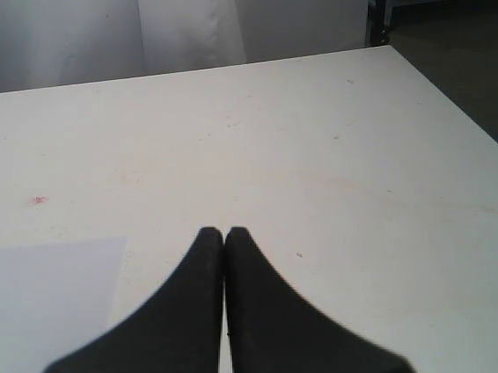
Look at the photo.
how far left-right is the paper at (18, 309) relative to the hand
Roughly is fine. Tell me briefly.
Estimate: 6 in to the left.

How far does the TCP still need to travel forward to reach the level of the paper at (18, 309)? Roughly is fine. Tell me briefly.
Close to 7 in.

